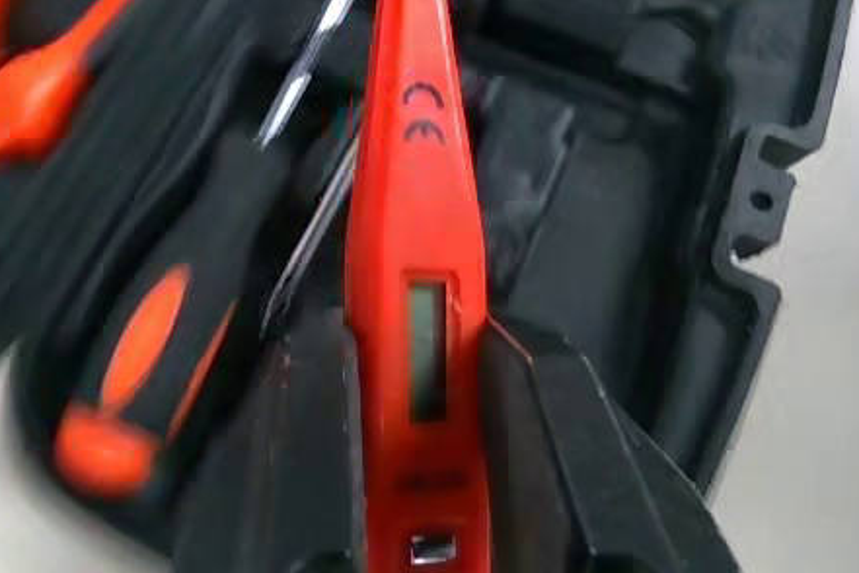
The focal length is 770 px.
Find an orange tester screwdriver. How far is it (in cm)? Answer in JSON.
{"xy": [415, 273], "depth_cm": 9.0}
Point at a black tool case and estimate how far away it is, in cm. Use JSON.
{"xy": [653, 32], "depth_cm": 18.7}
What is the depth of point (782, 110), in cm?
17.6
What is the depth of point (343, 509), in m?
0.061
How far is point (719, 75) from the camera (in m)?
0.181
